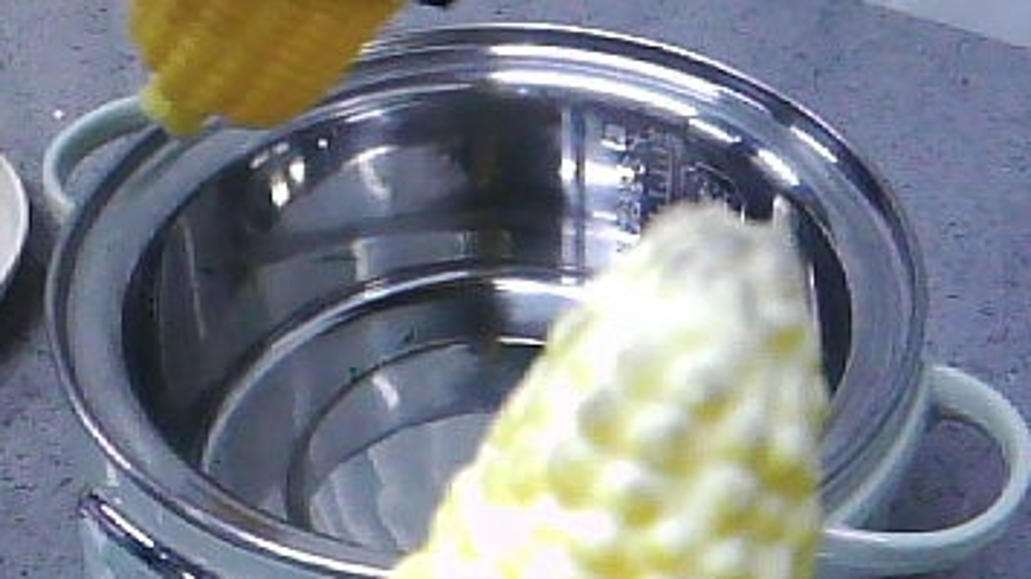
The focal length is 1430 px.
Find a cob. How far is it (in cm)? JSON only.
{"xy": [244, 44], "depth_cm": 31.1}
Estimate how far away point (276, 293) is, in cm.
48.5
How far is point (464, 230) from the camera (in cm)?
50.3
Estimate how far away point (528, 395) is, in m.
0.098
